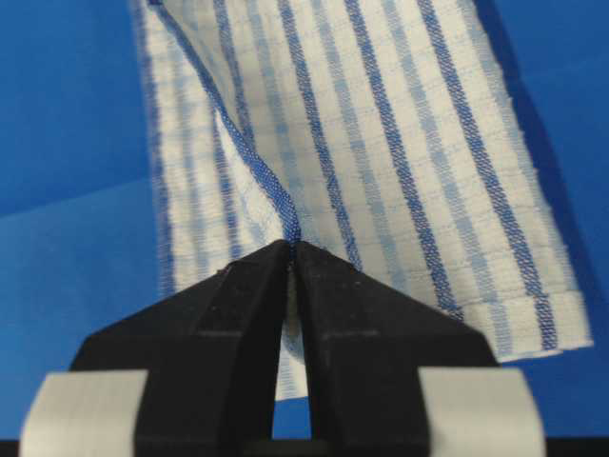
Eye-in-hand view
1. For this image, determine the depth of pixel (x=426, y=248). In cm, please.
The z-distance from the camera to pixel (x=426, y=248) is 20.4 cm.
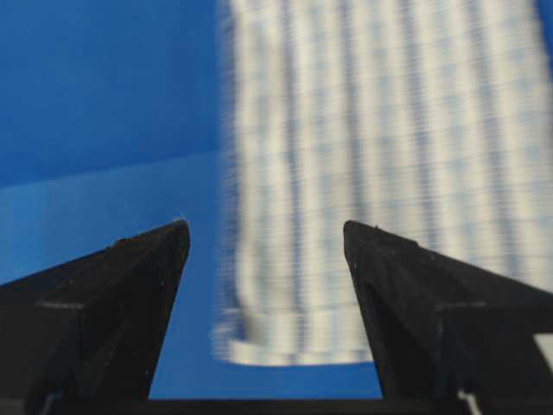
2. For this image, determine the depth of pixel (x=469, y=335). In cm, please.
The z-distance from the camera to pixel (x=469, y=335) is 7.8 cm.
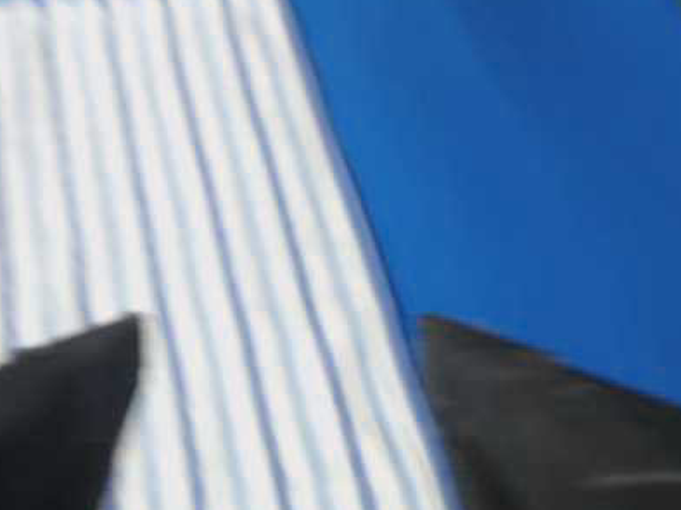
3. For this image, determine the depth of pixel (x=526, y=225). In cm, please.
The z-distance from the camera to pixel (x=526, y=225) is 44.3 cm.
